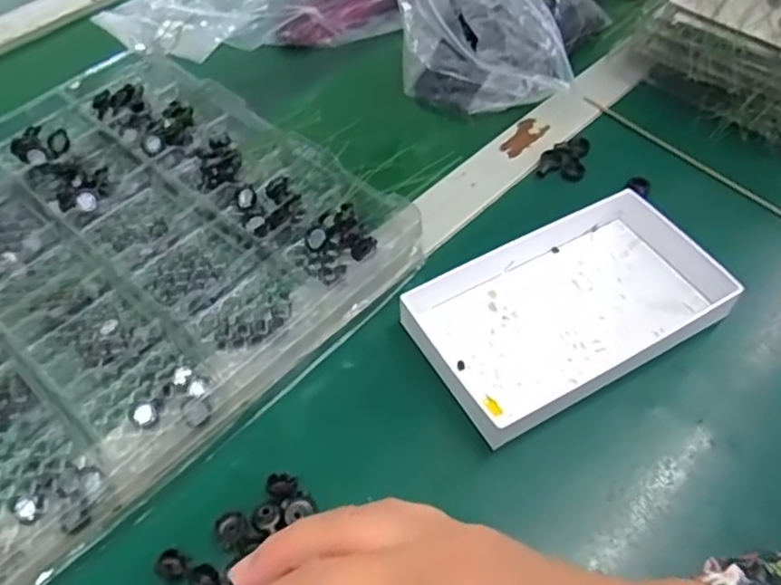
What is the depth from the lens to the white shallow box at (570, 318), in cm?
40.0
